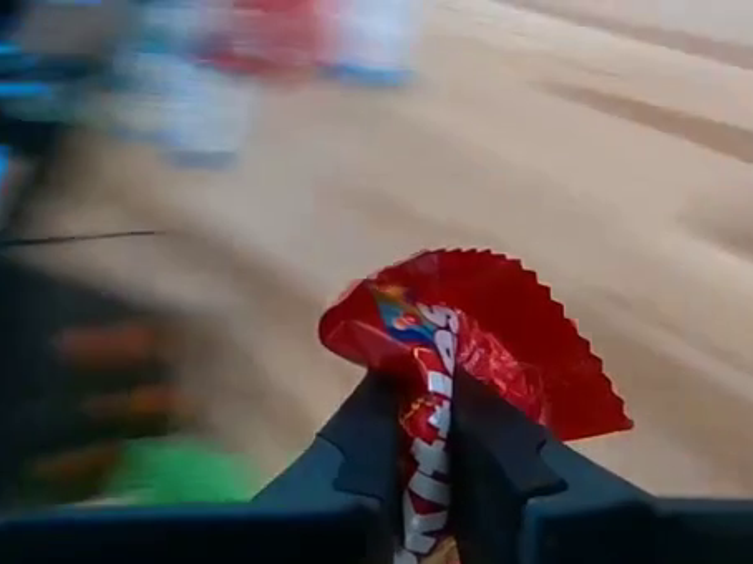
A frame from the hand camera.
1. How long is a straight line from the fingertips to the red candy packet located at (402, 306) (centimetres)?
1.9 centimetres
